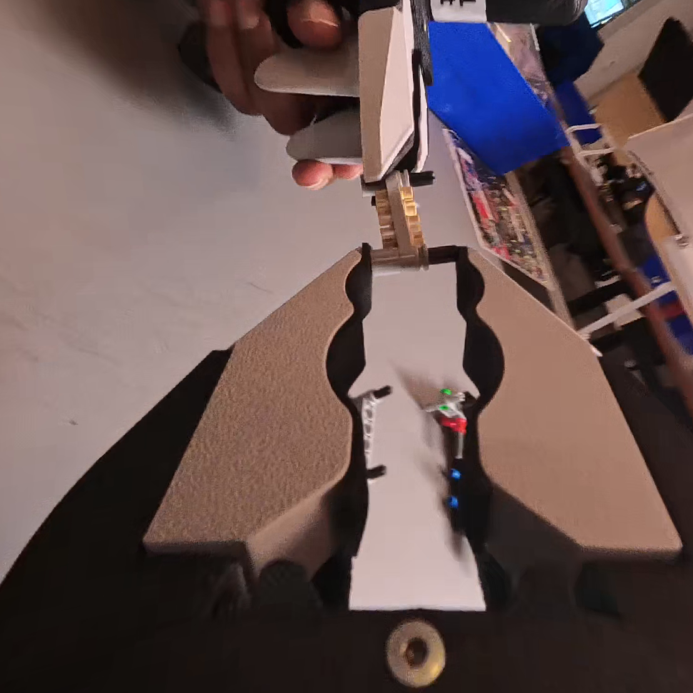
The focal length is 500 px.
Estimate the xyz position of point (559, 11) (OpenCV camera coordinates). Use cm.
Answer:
(10.5, -16.5, 21.9)

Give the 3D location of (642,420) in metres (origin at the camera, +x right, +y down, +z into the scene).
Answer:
(0.048, 0.011, 0.076)

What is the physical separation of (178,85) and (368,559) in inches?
9.43

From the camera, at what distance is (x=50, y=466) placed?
0.511 ft

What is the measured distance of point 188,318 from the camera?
0.205 m

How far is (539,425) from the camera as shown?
0.077 m

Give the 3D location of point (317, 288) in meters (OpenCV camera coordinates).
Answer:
(-0.005, -0.014, 0.115)

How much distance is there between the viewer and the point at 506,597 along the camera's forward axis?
27.5cm

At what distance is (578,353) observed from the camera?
9.0 centimetres

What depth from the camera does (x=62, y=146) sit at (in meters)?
0.194

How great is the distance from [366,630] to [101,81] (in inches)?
9.43

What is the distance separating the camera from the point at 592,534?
0.206 feet

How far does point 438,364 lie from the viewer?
33.4 centimetres

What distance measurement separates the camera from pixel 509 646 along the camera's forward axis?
5.1 cm
